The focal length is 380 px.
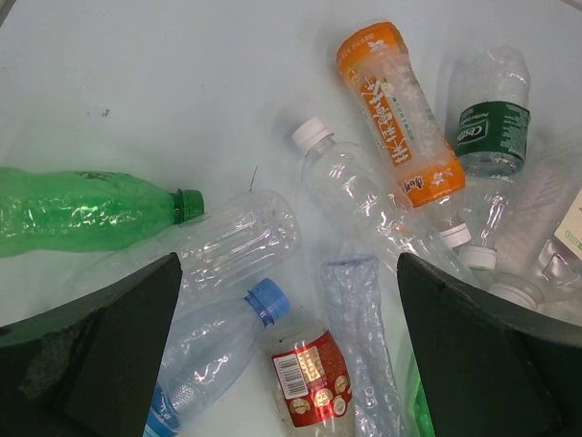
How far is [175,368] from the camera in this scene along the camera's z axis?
0.842ft

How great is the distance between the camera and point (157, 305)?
0.128 metres

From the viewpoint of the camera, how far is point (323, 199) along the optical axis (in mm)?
338

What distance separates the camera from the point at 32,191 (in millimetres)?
251

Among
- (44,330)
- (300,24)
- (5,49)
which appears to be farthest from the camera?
(300,24)

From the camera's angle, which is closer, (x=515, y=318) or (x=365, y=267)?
(x=515, y=318)

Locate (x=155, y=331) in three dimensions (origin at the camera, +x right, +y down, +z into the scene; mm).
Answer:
(-46, 38, 126)

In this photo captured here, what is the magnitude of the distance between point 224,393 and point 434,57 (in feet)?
1.342

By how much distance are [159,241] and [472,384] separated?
25.0 cm

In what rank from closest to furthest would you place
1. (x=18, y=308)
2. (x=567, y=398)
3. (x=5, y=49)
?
(x=567, y=398), (x=18, y=308), (x=5, y=49)

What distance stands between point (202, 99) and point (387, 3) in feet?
0.804

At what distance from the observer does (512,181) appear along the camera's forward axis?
13.82 inches

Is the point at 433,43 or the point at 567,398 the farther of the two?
the point at 433,43

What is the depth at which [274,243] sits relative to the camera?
0.294 metres

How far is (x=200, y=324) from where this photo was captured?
27.3 cm

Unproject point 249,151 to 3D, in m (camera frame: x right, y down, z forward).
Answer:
(-0.038, -0.062, 0.348)

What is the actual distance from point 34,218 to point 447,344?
0.264 meters

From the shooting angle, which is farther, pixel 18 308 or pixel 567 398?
pixel 18 308

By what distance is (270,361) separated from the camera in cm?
28.4

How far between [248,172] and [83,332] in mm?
268

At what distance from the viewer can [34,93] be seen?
1.017 feet

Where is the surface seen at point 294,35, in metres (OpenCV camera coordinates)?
(0.004, -0.187, 0.382)

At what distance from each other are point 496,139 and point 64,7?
409mm
